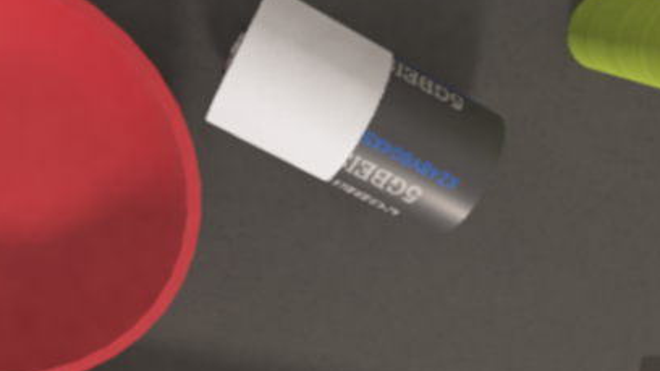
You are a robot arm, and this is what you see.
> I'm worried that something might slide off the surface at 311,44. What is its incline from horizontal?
39°
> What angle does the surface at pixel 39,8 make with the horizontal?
52°
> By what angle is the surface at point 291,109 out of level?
10°
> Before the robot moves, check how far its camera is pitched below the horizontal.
73°
